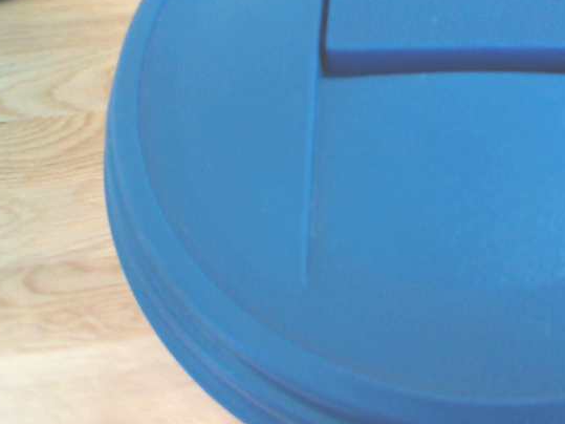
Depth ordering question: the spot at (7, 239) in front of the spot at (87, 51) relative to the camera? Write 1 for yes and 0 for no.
1
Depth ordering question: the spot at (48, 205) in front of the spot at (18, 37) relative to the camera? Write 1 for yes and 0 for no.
1
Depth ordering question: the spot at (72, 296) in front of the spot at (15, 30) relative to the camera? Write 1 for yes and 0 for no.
1
